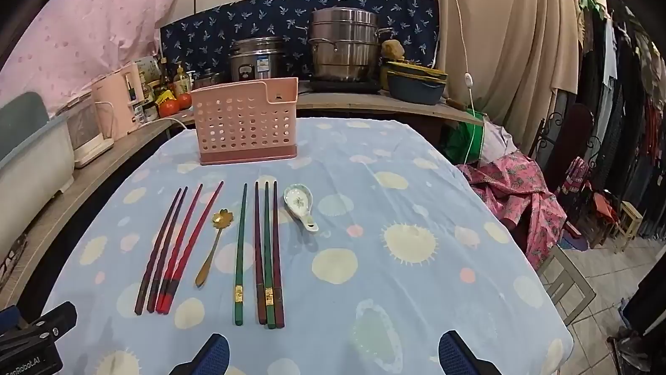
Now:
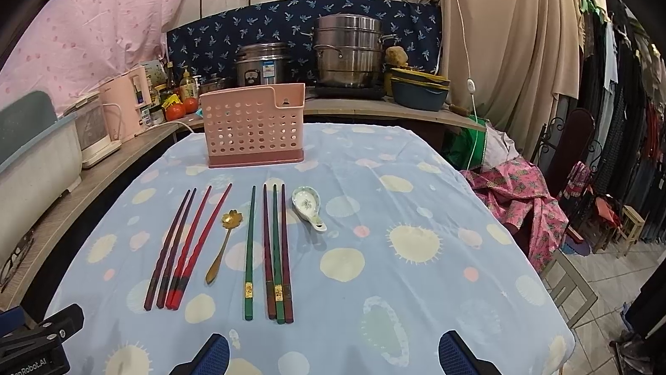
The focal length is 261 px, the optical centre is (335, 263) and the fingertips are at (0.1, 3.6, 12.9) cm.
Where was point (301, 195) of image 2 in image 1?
[293, 193]
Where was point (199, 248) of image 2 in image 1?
[190, 249]
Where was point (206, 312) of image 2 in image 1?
[196, 317]
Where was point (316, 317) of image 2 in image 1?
[307, 321]
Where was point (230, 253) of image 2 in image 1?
[220, 254]
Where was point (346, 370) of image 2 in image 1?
out of view
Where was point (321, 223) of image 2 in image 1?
[313, 222]
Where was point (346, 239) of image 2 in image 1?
[338, 239]
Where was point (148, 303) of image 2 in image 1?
[138, 307]
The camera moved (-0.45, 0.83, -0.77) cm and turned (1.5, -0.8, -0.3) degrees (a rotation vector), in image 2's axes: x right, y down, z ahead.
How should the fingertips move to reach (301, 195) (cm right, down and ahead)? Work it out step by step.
Match in image 1: (293, 193)
Lens distortion: small
Without the rotation = (293, 193) rotated by (-1.5, 0.8, 0.3) degrees = (297, 200)
Shift in y = 200 − 195 = 5 px, too small to triangulate
Depth ≈ 34.9 cm
Right of the camera ≈ -4.7 cm
Down from the camera ≈ -9.4 cm
From the fingertips = (right, down, depth) − fingertips = (-4.7, -9.4, 34.9) − (0.1, 3.6, 12.9) = (-4.8, -13.0, 22.0) cm
Would the fingertips close on that exact spot? no
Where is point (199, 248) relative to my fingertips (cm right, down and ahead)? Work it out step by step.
Match in image 1: (190, 249)
Lens distortion: too large to triangulate
Depth ≈ 28.1 cm
Right of the camera ≈ -16.1 cm
Down from the camera ≈ -1.8 cm
From the fingertips = (right, down, depth) − fingertips = (-16.1, -1.8, 28.1) − (0.1, 3.6, 12.9) = (-16.2, -5.4, 15.2) cm
Would the fingertips close on that exact spot? no
